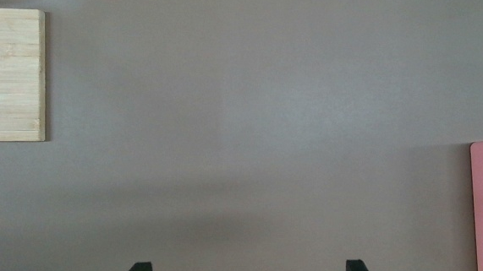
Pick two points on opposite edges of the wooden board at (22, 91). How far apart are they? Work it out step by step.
Actual size ≈ 23.7 cm
Opposite edges: (22, 9), (22, 140)
Size in pixels = 140 − 9 = 131 px
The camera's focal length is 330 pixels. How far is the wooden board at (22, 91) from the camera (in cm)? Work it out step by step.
Distance from the camera = focal length × actual size ÷ size in pixels = 330 × 23.7 ÷ 131 = 59.7 cm
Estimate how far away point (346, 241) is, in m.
0.616
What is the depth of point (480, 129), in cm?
61.8
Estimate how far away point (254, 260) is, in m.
0.613
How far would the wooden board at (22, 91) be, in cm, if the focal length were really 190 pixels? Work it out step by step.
Distance from the camera = focal length × actual size ÷ size in pixels = 190 × 23.7 ÷ 131 = 34.4 cm
